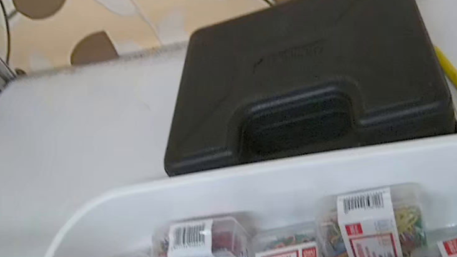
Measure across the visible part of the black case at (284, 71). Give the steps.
Physical size ~ 22.9 cm
Edges: (179, 88), (432, 49)
Apparent size = sqrt((432 - 179)**2 + (88 - 49)**2) = 256 px
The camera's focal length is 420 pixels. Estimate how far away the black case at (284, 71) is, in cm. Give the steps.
Distance from the camera = focal length * physical size / apparent size = 420 * 22.9 / 256 = 37.6 cm
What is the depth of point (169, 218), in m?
0.35
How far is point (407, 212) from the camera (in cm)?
26.6
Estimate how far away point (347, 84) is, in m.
0.33
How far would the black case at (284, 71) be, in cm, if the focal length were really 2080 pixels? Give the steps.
Distance from the camera = focal length * physical size / apparent size = 2080 * 22.9 / 256 = 186.1 cm
